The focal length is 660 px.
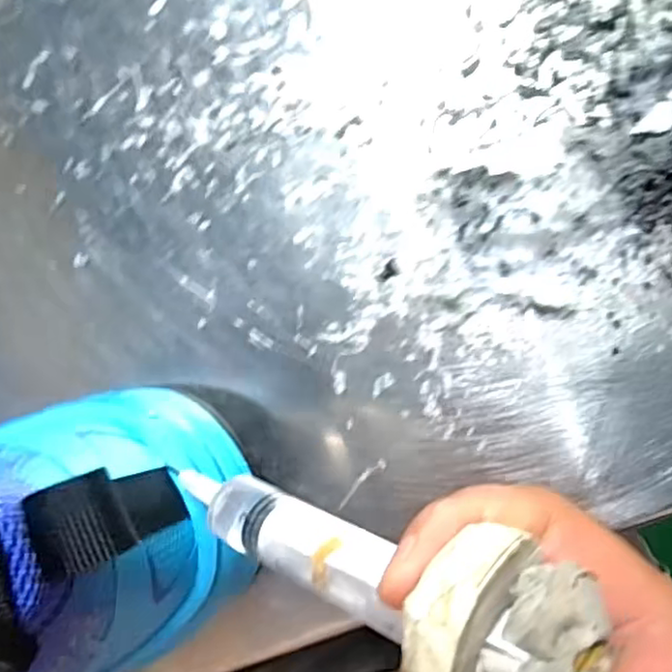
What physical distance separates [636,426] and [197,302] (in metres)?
0.15

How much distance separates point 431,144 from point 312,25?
0.170ft

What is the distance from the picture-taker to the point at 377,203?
21.8cm

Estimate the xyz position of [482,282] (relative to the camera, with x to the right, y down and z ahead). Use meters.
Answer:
(0.049, -0.016, 0.209)

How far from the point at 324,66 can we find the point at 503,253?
0.268 feet

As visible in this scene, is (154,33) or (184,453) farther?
(154,33)

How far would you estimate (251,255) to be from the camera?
225mm

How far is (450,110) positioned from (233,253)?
8.3 centimetres

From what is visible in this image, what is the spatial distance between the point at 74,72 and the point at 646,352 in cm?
20.4

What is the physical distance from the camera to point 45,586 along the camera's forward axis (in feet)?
0.41

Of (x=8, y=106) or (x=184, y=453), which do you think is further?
(x=8, y=106)

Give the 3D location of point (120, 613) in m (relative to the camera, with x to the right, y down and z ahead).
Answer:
(-0.049, 0.067, 0.159)

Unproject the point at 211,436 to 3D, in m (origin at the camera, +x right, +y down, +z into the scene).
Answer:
(-0.035, 0.032, 0.202)

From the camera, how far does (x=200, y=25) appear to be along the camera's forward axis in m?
0.23

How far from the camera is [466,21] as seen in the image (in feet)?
0.69

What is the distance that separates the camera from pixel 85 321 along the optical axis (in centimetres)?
23.5

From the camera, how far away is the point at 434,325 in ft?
0.71

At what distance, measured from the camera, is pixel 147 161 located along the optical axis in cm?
22.9

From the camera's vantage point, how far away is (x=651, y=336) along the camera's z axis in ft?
0.67

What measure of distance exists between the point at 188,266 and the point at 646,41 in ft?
0.53
